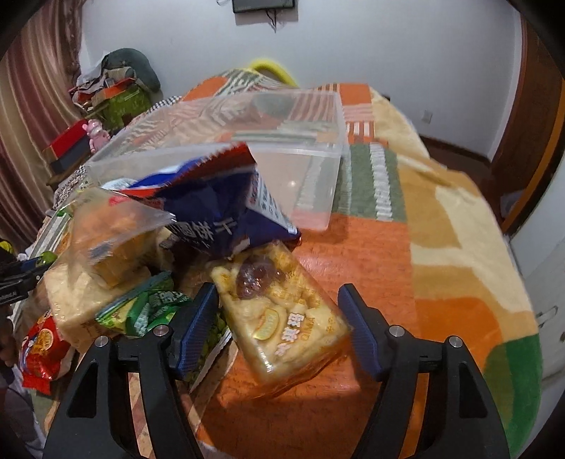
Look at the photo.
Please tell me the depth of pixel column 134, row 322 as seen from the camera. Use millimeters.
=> 88 millimeters or so.
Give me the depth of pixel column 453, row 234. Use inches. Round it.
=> 6 inches.
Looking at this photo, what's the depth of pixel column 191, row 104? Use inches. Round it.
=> 10 inches.
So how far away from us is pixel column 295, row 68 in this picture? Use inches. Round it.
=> About 46 inches from the camera.
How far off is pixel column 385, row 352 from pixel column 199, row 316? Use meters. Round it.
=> I get 0.07 meters.
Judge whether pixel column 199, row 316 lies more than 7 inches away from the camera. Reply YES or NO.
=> NO
